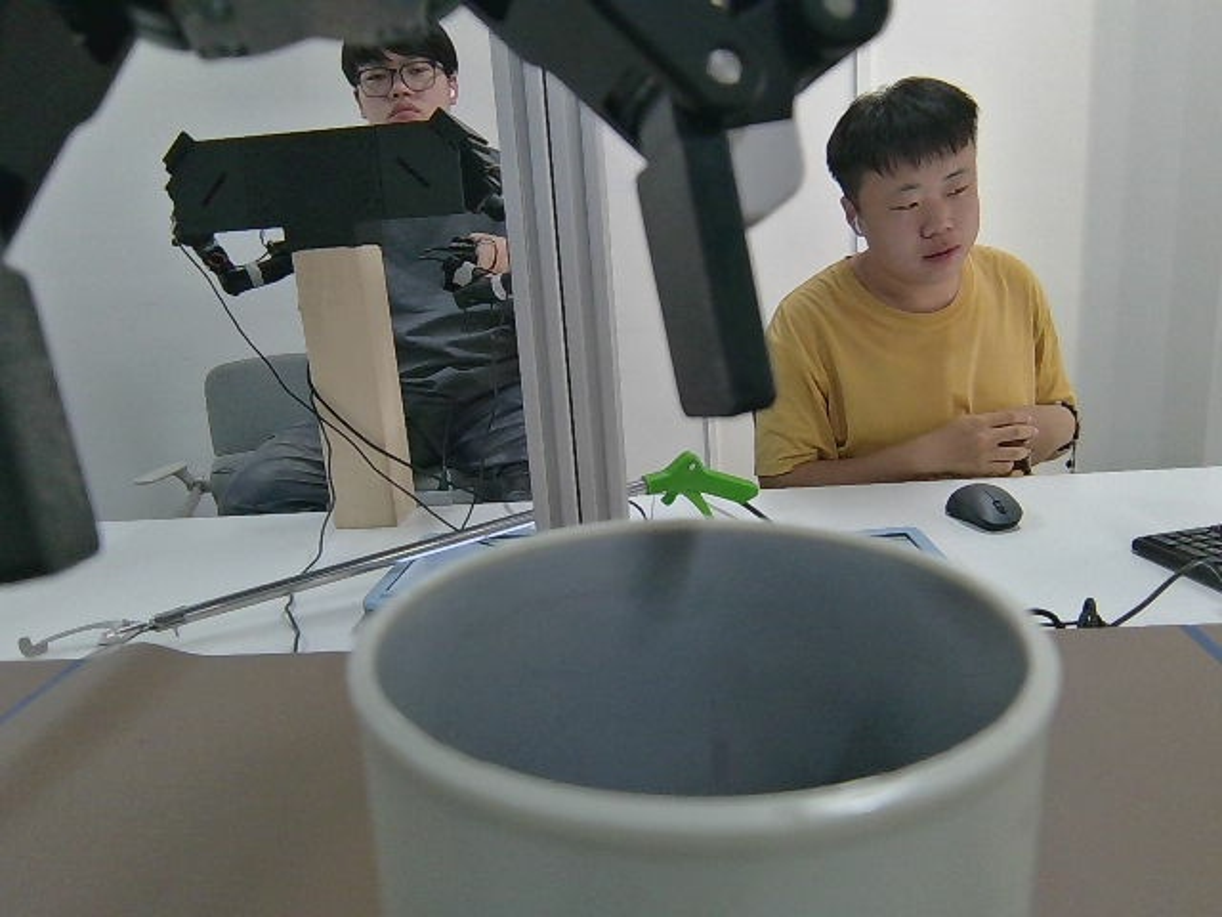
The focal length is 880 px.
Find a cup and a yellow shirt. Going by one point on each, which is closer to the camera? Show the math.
Cup: pixel (694, 717), depth ≈ 15.1 cm
Yellow shirt: pixel (871, 373), depth ≈ 128.5 cm
Comparison: 15.1 < 128.5
Closer: cup
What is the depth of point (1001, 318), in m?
1.28
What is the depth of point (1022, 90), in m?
2.29
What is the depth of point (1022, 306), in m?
1.30
